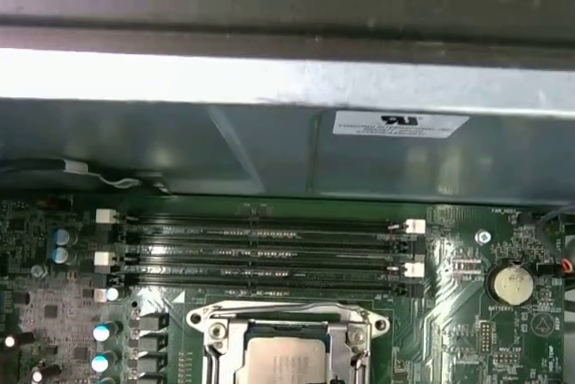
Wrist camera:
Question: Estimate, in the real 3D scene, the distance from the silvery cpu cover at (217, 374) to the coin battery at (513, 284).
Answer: The distance is about 0.155m.

